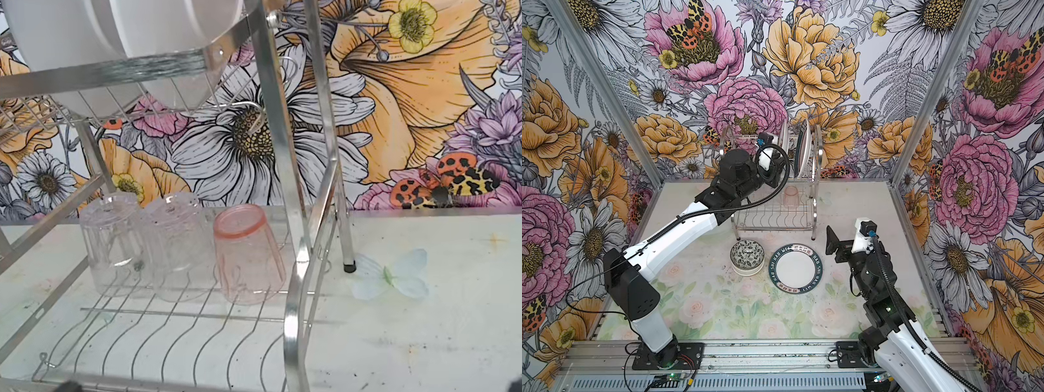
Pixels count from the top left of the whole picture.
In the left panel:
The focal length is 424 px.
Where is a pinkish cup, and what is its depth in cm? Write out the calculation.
Pixel: (249, 252)
Edge pixels: (217, 264), (278, 244)
Size in pixels = sqrt((278 - 217)^2 + (264 - 244)^2) = 64 px
Physical size ≈ 6.5 cm
Depth = focal length * physical size / size in pixels = 424 * 6.5 / 64 = 43.1 cm
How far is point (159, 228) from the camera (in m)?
0.445
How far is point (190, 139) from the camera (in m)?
0.690
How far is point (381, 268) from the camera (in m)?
0.537
